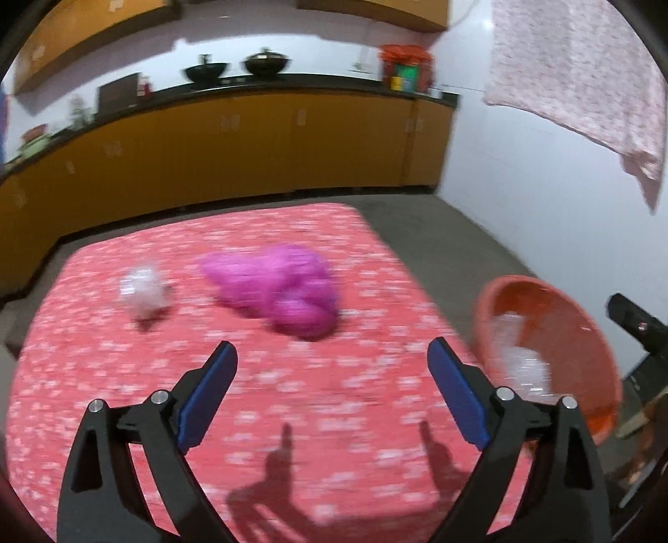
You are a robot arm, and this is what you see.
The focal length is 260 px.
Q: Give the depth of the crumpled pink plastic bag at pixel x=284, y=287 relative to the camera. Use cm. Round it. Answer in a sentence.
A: I'd estimate 21 centimeters.
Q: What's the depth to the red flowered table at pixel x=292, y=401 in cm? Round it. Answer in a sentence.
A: It's about 18 centimeters away.
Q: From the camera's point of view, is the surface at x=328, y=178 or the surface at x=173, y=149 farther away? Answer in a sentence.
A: The surface at x=328, y=178 is the more distant one.
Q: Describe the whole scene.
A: A surface covered in red and white patterned cloth fills the foreground, with a bunched-up pinkish-purple item and a small crumpled clear item on it, and a gripper's two blue-padded fingers in front. To the right is an orange tub with clear plastic inside. Behind, a dark countertop with brown cabinets below holds two dark bowl-shaped pots and other items, and a pale patterned cloth hangs on the white wall at the right.
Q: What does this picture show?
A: Two dark gripper fingers with blue pads reach over a red and white patterned surface holding a crumpled pinkish-purple item and a crumpled clear one, in a room with wooden cabinets.
